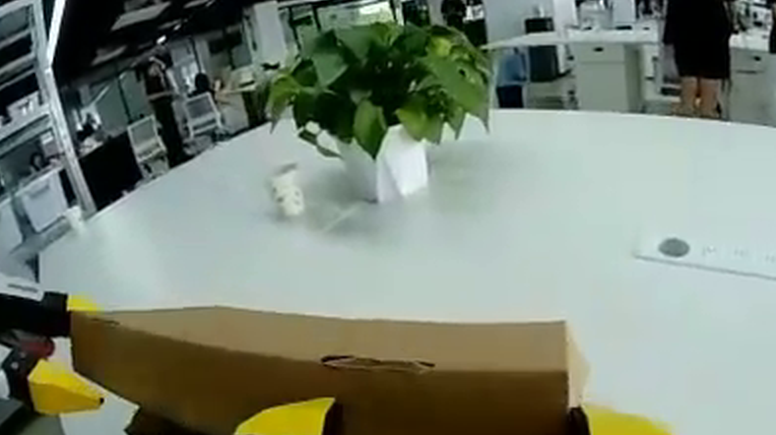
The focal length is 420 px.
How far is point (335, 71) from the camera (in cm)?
50.5
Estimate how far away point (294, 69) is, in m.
0.602
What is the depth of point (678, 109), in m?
2.458
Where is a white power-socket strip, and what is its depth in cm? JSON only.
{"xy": [674, 250], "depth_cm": 44.1}
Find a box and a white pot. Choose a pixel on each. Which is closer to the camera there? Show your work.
Box: pixel (455, 408), depth: about 10.6 cm
White pot: pixel (392, 176), depth: about 67.7 cm
Depths: 10.6 < 67.7
Closer to the camera: box
